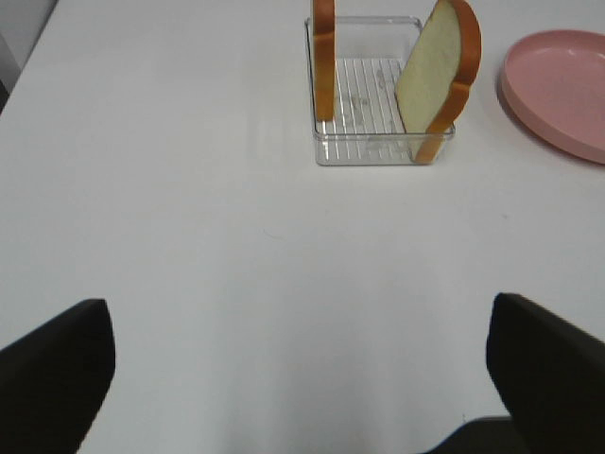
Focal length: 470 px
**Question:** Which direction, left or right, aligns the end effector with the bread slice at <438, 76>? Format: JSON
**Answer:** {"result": "right"}

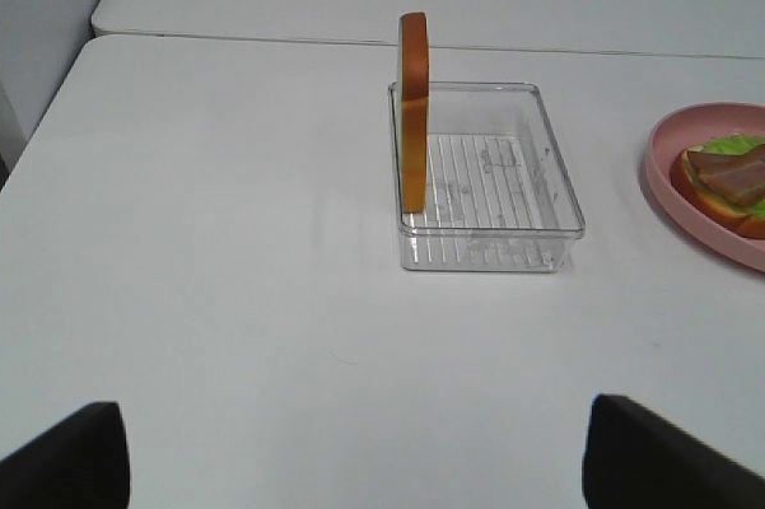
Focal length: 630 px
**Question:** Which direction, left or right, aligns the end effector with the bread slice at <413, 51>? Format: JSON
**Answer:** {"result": "right"}

